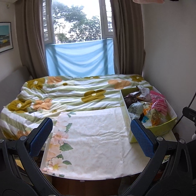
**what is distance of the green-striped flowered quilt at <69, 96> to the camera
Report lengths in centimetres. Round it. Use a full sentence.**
Seen from the camera, the green-striped flowered quilt at <69, 96> lies at a depth of 108 cm.

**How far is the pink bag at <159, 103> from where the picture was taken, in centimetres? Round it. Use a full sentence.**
The range from the camera to the pink bag at <159, 103> is 38 cm.

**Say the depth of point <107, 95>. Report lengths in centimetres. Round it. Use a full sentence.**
From where the picture was taken, point <107, 95> is about 106 cm away.

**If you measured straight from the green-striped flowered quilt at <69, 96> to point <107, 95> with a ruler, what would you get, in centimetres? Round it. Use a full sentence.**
Point <107, 95> lies at a distance from the green-striped flowered quilt at <69, 96> of about 45 cm.

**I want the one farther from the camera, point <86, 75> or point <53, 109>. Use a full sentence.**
Depth comparison of point <86, 75> and point <53, 109>: the farther is point <86, 75>.

